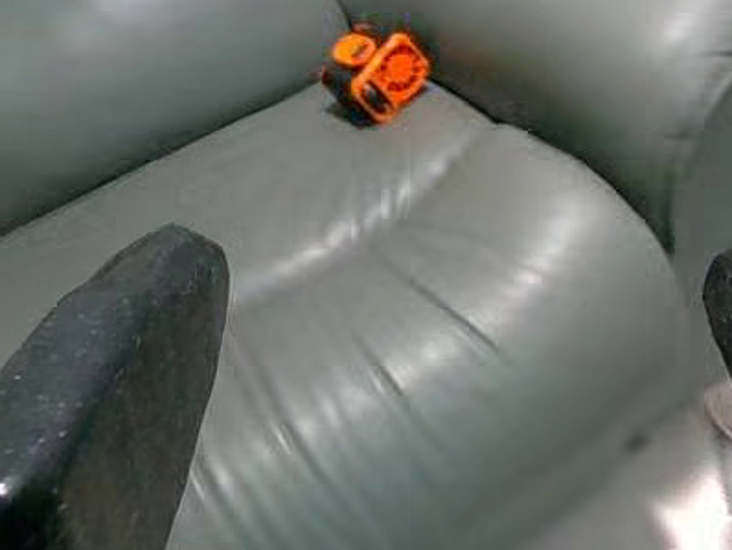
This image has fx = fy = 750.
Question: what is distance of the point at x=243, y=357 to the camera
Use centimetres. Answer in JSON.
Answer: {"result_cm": 58.2}

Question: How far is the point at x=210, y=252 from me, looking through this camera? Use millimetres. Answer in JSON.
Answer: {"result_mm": 103}

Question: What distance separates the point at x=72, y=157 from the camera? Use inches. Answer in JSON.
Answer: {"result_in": 34.3}

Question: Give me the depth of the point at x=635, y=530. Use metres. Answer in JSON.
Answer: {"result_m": 0.850}

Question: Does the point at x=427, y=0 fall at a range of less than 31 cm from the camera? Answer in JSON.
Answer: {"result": false}

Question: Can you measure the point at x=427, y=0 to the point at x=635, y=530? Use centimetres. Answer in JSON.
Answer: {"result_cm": 63.7}

